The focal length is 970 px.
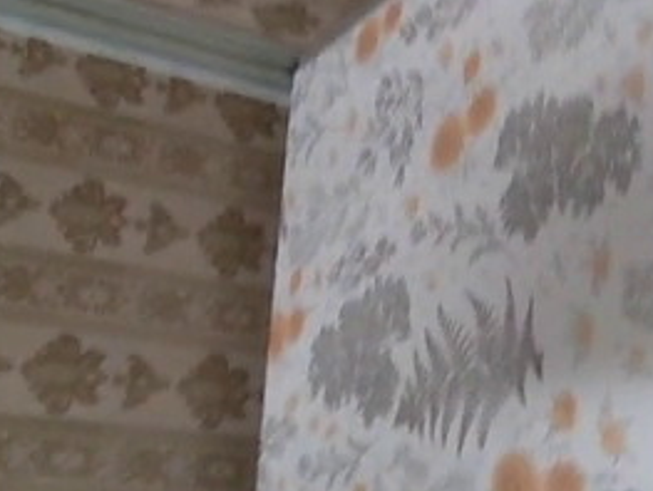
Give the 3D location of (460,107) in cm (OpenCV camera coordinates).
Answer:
(9.1, -9.3, 64.9)

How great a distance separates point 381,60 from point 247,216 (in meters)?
0.260

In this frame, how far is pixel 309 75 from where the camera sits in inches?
35.49

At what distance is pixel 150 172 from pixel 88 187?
60 mm

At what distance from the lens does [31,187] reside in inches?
34.63

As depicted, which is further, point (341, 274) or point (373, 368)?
point (341, 274)

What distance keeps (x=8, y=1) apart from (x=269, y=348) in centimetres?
39.6

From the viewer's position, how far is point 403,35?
74.0 centimetres

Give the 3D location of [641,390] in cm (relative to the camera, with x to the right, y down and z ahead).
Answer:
(15.0, 6.9, 45.4)

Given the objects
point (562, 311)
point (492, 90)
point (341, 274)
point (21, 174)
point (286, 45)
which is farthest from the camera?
point (286, 45)

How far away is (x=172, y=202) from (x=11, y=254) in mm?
154

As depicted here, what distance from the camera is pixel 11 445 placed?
832 mm

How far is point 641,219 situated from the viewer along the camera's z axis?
47.3cm

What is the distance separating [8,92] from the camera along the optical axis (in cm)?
88.6

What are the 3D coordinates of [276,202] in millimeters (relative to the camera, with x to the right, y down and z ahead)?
(-48, -45, 984)

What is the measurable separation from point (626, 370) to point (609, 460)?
4.4cm

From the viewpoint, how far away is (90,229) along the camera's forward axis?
89.5 cm

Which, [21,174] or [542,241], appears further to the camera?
[21,174]

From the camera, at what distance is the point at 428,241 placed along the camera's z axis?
65.5cm

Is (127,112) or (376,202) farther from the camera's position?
(127,112)

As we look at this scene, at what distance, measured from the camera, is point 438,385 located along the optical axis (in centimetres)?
61.3

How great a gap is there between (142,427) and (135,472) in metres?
0.038

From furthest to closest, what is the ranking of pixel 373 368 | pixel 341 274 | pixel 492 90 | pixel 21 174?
1. pixel 21 174
2. pixel 341 274
3. pixel 373 368
4. pixel 492 90
